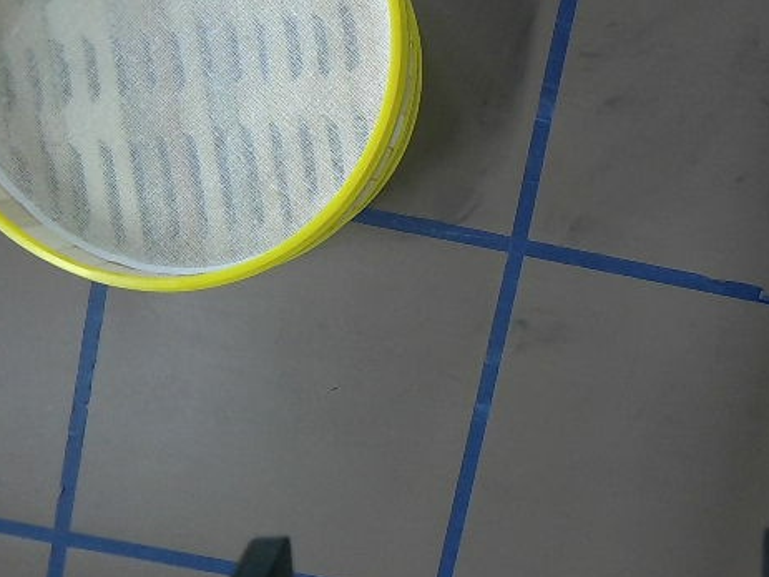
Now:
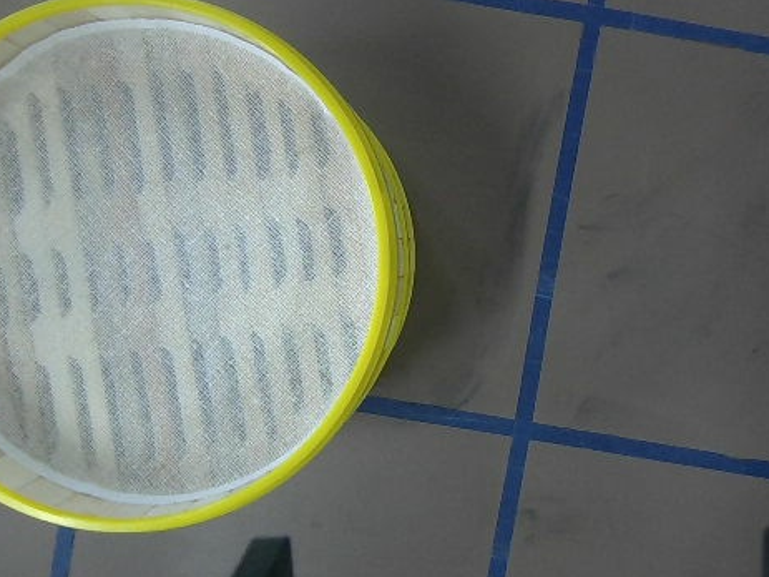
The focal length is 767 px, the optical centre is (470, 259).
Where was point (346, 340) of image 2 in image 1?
[357, 131]
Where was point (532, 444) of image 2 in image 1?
[526, 260]
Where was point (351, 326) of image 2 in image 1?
[362, 118]
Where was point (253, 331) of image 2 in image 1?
[271, 121]
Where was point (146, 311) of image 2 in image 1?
[171, 98]
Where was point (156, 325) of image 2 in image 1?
[180, 111]
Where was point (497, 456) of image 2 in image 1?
[493, 270]
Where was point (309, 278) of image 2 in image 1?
[324, 72]
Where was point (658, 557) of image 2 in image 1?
[638, 367]
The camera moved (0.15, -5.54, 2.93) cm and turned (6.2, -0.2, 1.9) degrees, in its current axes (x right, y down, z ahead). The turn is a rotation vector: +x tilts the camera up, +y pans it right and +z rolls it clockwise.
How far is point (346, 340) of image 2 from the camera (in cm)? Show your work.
Match in image 1: (357, 131)
Lens distortion: small
With the camera's turn undone = (357, 131) rotated by (-6.2, 0.2, -1.9) degrees = (358, 219)
Shift in y = 219 − 340 = -121 px
Pixels from centre = 219 − 259 = -40 px
Depth = (focal length × move down − pixels from centre × move ahead) / shift = (767 × (-5.54) − (-40) × 2.93) / (-121) = (-4249.18 − (-117.2)) / (-121) = -4131.98 / (-121) = 34.1 cm
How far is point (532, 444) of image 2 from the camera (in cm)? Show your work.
Match in image 1: (526, 260)
Lens distortion: small
With the camera's turn undone = (526, 260) rotated by (-6.2, 0.2, -1.9) degrees = (530, 341)
Shift in y = 341 − 444 = -103 px
Pixels from centre = 341 − 259 = 82 px
Depth = (focal length × move down − pixels from centre × move ahead) / shift = (767 × (-5.54) − 82 × 2.93) / (-103) = (-4249.18 − 240.26) / (-103) = -4489.44 / (-103) = 43.6 cm
